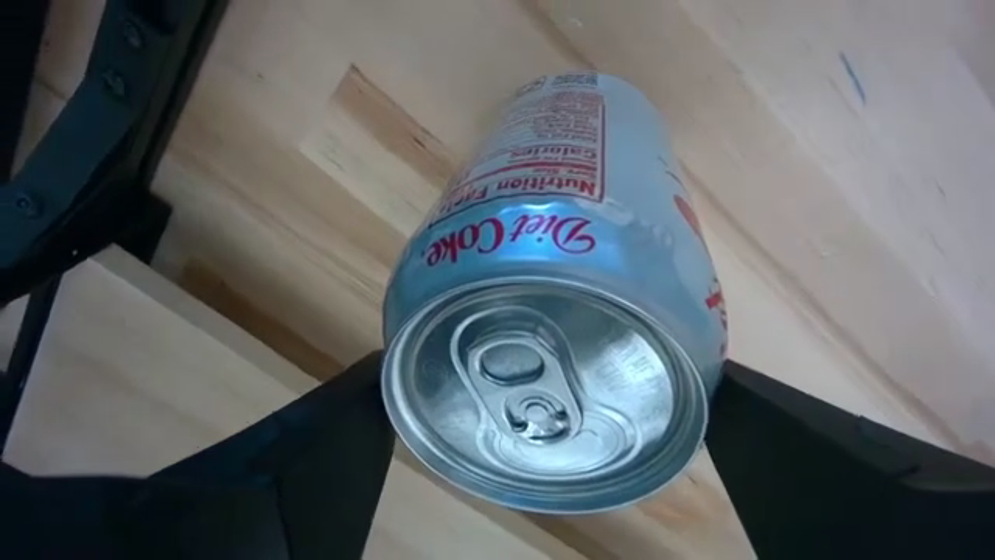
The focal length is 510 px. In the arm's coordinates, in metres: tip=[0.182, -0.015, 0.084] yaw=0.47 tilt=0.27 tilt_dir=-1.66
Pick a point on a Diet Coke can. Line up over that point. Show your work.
Diet Coke can: at (562, 358)
Where the gripper would land: (548, 372)
Error right in the image ≈ 0.003 m
Error up in the image ≈ 0.017 m
Image right, in the arm's axes = (cos(yaw), sin(yaw)) = (cos(0.47), sin(0.47)) = (0.892, 0.453)
Image up, in the arm's axes = (-sin(yaw), cos(yaw)) = (-0.453, 0.892)
Move = error right × image right + error up × image up = 0.003 × (0.892, 0.453) + 0.017 × (-0.453, 0.892) = (-0.005, 0.017) m
Goal = tip + move = (0.182, -0.015) + (-0.005, 0.017) = (0.177, 0.002) m
Distance to move = √((-0.005)² + 0.017²) = 0.018 m
Lined up to begin with (within 0.02 m)? 0.018 < 0.02, so yes
